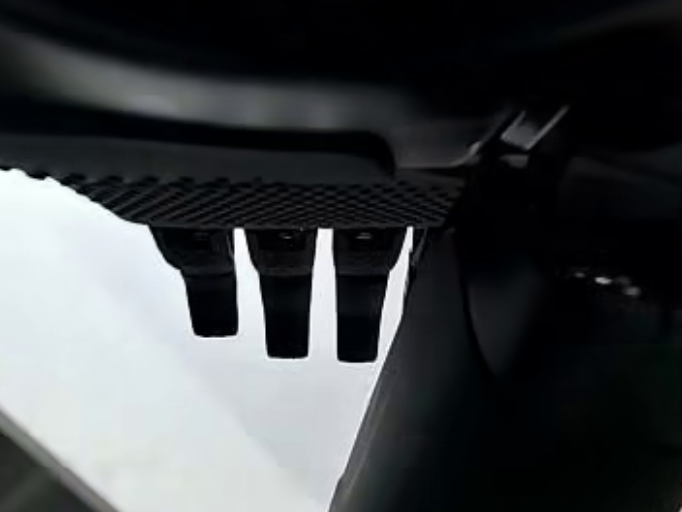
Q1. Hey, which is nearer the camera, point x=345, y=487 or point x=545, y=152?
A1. It's point x=545, y=152.

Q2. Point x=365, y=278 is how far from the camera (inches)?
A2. I'd estimate 6.7 inches.

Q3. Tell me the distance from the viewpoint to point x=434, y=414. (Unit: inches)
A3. Around 2.9 inches.

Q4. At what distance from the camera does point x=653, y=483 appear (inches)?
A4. Its depth is about 2.8 inches.

